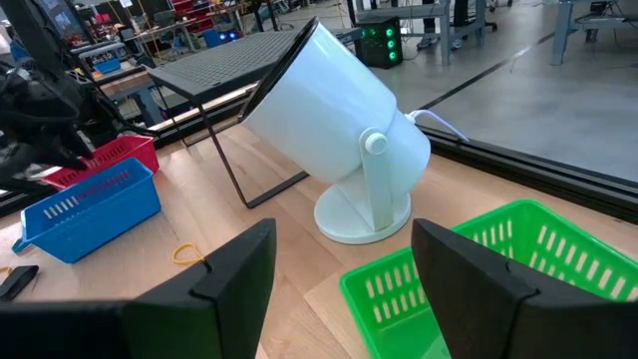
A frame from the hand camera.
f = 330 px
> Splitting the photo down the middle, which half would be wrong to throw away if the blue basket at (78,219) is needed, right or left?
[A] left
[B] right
[A] left
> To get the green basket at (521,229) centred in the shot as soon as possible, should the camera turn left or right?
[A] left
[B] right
[B] right
